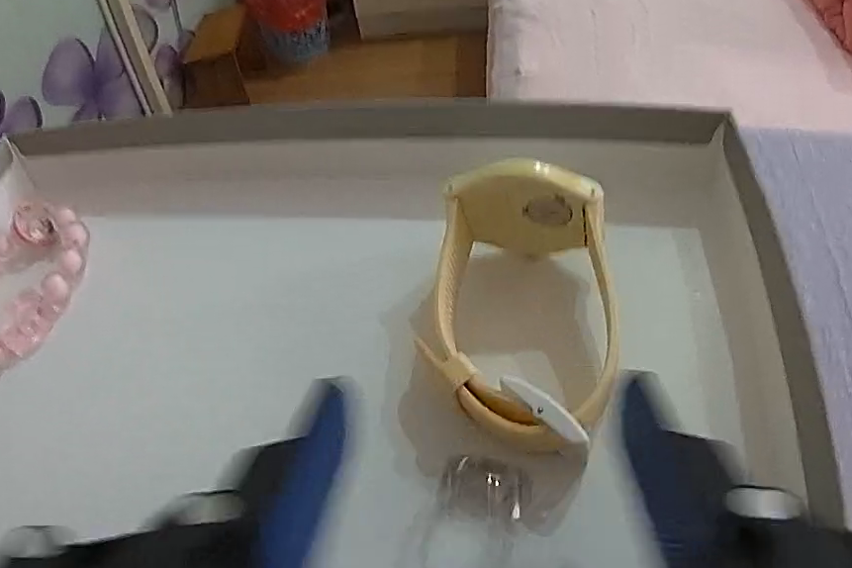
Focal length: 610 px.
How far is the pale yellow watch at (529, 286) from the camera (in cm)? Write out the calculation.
Real span ≈ 7.4 cm
Opposite edges: (500, 436), (553, 165)
Span in pixels = √((553 - 500)² + (436 - 165)²) = 276 px
Depth = focal length · real span / span in pixels = 610 · 7.4 / 276 = 16.4 cm
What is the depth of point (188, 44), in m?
1.551
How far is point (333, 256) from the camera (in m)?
0.206
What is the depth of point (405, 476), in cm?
15.0
